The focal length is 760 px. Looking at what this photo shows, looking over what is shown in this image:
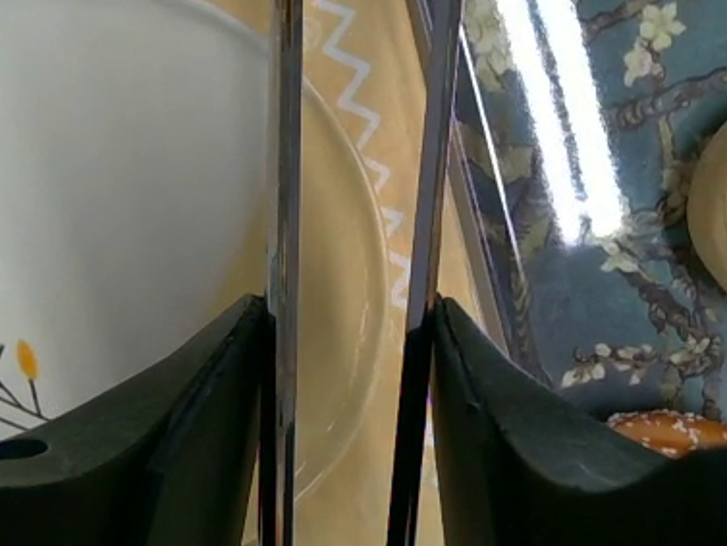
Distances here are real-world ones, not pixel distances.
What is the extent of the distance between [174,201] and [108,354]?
2.20 inches

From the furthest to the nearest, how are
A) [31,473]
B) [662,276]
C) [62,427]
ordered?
1. [662,276]
2. [62,427]
3. [31,473]

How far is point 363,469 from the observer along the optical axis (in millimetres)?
270

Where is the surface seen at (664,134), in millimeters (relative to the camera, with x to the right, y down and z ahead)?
(101, -47, 249)

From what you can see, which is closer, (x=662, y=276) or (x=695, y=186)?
(x=695, y=186)

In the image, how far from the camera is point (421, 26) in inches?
9.44

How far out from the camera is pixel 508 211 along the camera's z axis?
0.254m

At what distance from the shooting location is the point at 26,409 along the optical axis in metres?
0.257

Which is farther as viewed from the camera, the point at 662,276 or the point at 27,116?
the point at 662,276

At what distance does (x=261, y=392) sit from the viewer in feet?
0.441

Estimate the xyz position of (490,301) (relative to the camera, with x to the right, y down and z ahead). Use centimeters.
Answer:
(4.4, 1.0, 26.0)

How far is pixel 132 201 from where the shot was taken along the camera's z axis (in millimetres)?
246

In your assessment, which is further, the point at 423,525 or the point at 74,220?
the point at 423,525

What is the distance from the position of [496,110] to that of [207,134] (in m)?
0.095

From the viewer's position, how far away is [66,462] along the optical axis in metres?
0.071

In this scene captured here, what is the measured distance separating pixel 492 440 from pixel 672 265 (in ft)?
0.665

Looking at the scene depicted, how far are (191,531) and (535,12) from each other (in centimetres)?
20.5

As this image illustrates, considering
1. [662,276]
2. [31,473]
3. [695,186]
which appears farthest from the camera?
[662,276]

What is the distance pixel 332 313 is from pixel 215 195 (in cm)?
5.5

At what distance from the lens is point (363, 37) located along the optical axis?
243 mm

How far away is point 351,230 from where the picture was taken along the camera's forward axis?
0.824ft

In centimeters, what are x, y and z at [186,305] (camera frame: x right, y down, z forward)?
(-5.9, 1.1, 25.3)

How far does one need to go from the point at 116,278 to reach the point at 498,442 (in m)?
0.197
